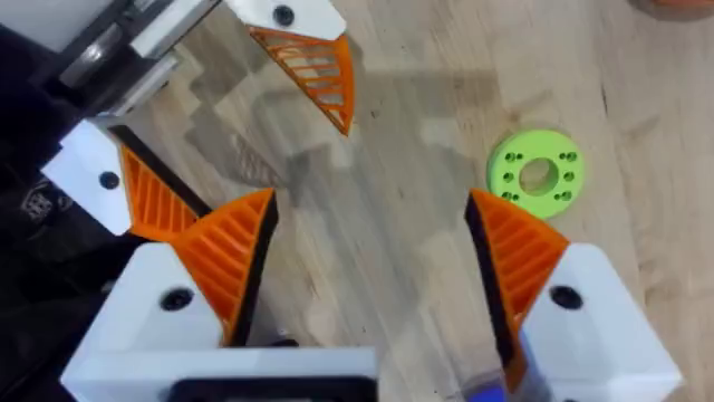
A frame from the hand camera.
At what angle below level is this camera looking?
73°
